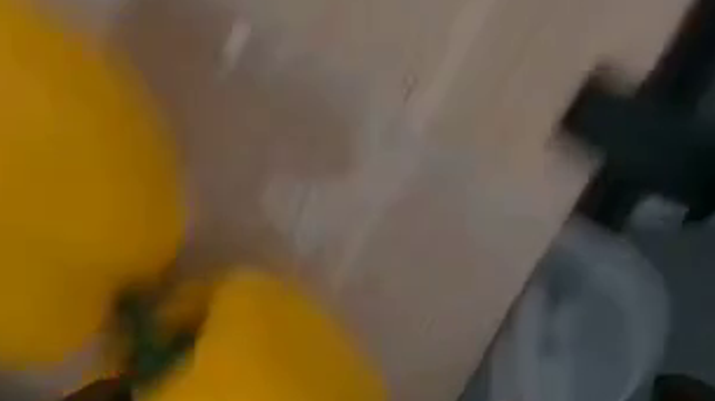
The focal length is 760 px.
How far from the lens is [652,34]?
0.802 feet

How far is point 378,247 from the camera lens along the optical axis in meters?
0.243

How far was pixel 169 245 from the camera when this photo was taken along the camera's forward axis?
170mm

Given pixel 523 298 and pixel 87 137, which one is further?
pixel 523 298

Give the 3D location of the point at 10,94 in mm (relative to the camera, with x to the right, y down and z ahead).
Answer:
(-66, -20, 145)

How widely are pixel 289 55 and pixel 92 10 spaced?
2.16 inches

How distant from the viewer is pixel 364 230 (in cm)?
24.1

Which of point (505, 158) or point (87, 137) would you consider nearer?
point (87, 137)

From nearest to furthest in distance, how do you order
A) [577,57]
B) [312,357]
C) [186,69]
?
[312,357] → [186,69] → [577,57]

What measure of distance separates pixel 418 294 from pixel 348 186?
44mm

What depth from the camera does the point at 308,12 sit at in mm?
221

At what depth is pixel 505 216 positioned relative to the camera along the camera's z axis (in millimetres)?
250

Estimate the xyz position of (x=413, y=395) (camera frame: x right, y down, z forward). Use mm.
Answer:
(19, 68, 260)

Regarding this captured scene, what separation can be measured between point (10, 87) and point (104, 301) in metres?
0.048

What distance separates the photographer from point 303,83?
0.226 meters

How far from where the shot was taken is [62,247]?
0.153m

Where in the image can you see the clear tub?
(563, 338)
